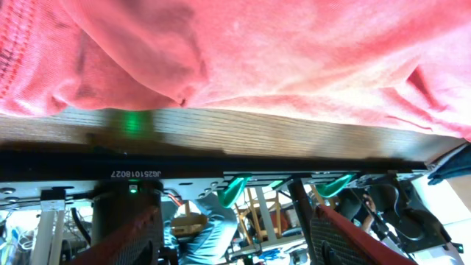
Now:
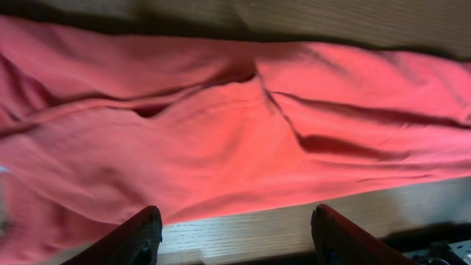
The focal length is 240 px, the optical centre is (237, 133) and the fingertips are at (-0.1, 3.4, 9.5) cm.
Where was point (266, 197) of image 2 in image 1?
[313, 107]
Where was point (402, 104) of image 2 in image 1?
out of view
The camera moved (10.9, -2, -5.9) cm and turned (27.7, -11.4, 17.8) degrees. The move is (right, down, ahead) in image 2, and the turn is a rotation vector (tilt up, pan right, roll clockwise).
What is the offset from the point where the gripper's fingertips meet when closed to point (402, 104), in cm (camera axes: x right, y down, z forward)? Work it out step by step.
In image 1: out of view, so can't triangulate
Depth ≈ 26.5 cm
Right of the camera ≈ 18.5 cm
Down from the camera ≈ -3.2 cm
From the fingertips = (right, down, depth) − fingertips = (18.5, -3.2, 26.5) − (-0.1, 3.4, 9.5) = (18.6, -6.6, 17.0) cm
Between the fingers? no
